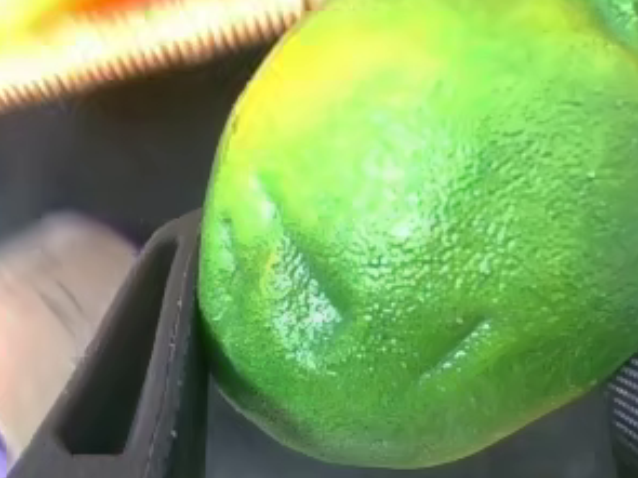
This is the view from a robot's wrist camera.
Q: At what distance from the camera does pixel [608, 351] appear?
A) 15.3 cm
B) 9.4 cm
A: B
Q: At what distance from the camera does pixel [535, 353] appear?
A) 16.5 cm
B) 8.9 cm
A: B
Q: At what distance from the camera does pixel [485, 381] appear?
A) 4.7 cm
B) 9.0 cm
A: B
